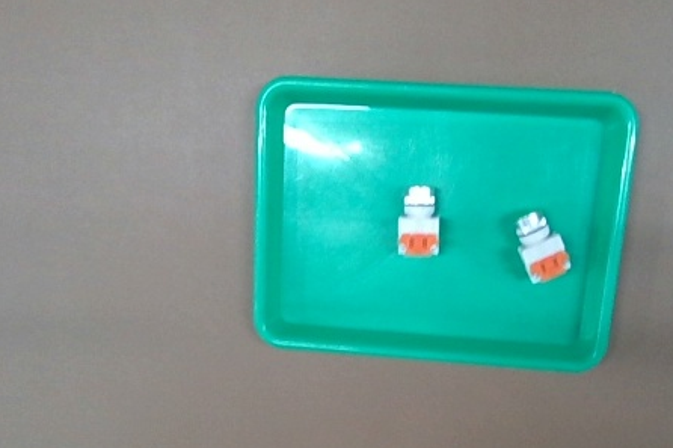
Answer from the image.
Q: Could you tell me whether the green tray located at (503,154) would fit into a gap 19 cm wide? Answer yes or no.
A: No.
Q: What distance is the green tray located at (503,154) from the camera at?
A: Looks like 54.1 cm.
